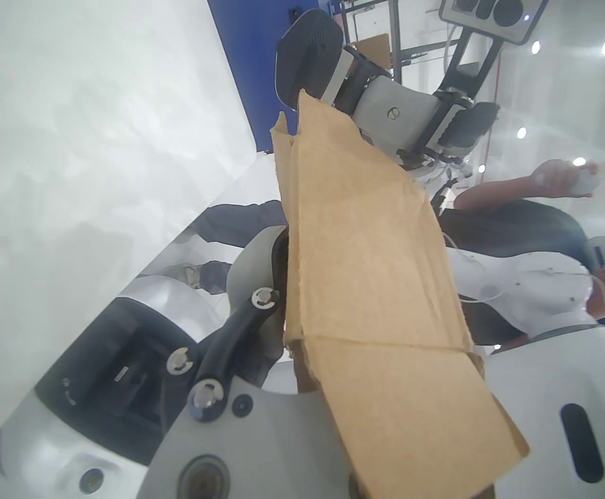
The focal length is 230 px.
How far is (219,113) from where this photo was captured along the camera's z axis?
0.434 m

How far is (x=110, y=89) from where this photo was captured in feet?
0.805

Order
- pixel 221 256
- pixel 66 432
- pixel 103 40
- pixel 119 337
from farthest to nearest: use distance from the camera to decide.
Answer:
pixel 221 256
pixel 119 337
pixel 66 432
pixel 103 40

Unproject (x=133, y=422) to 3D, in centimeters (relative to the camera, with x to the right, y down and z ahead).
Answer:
(-42.4, 45.5, 56.3)

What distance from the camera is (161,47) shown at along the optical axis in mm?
311

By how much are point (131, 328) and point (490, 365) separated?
0.790 m

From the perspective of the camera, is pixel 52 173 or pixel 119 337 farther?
pixel 119 337

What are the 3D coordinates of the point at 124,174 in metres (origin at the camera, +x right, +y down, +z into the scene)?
(-0.202, -0.090, 0.261)

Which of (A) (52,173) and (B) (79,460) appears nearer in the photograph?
(A) (52,173)

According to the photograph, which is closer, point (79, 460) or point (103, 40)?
point (103, 40)

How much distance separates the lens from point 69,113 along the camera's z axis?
0.208 meters

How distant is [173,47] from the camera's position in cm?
33.0

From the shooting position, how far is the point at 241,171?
49.9 cm

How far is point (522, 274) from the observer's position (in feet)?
1.173

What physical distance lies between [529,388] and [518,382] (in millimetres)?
12

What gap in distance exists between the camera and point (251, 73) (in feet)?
1.693

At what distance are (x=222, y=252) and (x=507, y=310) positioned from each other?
128.7cm

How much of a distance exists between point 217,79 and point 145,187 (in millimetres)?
295

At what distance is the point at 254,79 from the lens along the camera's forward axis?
20.67 inches

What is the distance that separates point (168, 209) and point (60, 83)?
0.169m

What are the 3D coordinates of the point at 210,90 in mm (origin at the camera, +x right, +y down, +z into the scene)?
(-157, -297, 409)

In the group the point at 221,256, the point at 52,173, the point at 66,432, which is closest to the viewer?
the point at 52,173

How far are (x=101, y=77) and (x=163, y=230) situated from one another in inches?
7.36
